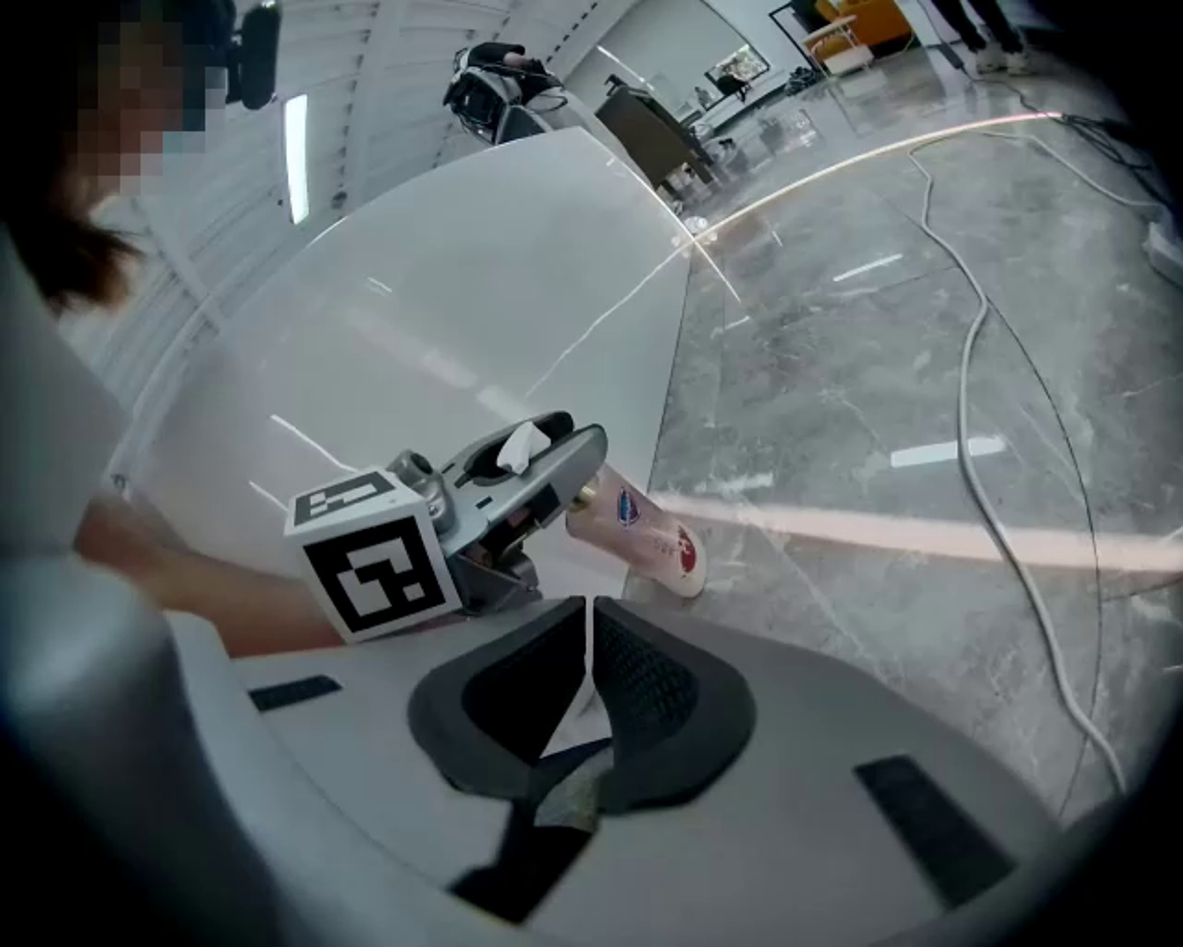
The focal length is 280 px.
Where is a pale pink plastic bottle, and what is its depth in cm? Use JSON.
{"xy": [636, 526], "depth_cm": 24.4}
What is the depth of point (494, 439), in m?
0.209
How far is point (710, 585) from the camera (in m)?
0.288
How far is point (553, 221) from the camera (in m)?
0.411
